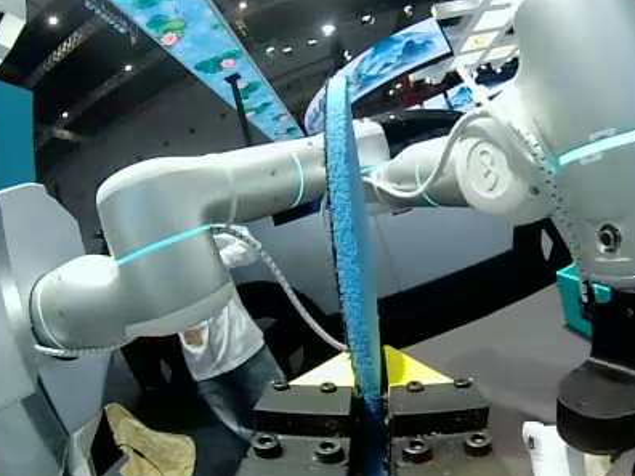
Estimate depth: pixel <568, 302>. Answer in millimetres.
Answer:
The distance from the camera to pixel <568, 302> is 590 millimeters.
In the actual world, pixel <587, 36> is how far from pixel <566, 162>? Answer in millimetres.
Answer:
The vector from pixel <587, 36> to pixel <566, 162> has a length of 71 millimeters.
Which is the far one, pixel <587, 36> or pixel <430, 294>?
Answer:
Of the two, pixel <587, 36> and pixel <430, 294>, the farther is pixel <430, 294>.
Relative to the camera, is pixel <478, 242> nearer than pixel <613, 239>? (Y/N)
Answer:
N
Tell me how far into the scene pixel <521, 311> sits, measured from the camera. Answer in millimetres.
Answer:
Pixel <521, 311> appears at a camera distance of 813 millimeters.
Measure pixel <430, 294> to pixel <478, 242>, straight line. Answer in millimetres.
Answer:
The vector from pixel <430, 294> to pixel <478, 242> has a length of 566 millimeters.
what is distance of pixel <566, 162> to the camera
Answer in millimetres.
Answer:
Pixel <566, 162> lies at roughly 142 millimeters from the camera.
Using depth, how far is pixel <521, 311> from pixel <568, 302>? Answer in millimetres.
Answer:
The real-world distance between pixel <521, 311> and pixel <568, 302> is approximately 233 millimeters.
